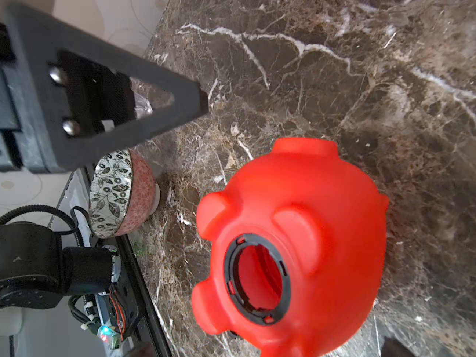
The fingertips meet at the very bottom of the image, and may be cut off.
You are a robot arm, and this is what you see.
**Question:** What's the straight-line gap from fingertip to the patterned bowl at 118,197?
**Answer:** Around 358 mm to the patterned bowl at 118,197.

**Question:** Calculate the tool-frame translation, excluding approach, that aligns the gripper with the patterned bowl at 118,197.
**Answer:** The gripper should go 224 mm left and 56 mm down.

